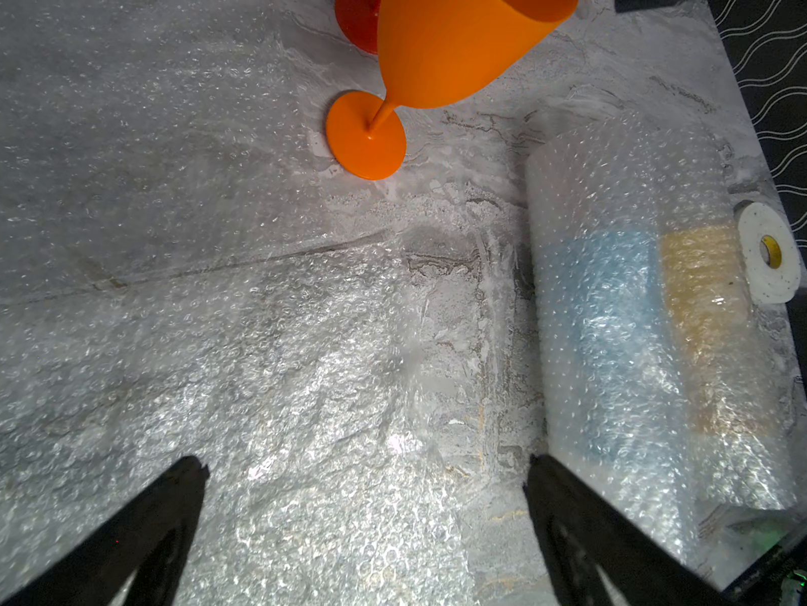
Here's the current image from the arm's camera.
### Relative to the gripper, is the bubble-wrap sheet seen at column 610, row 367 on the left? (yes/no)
No

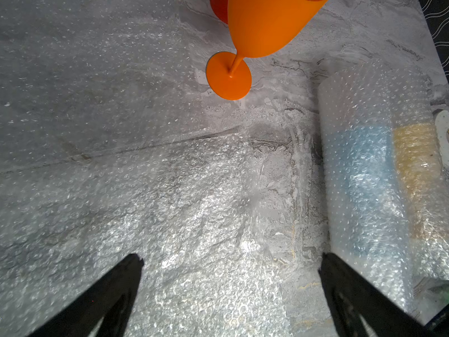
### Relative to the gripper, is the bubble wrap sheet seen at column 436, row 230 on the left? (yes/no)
No

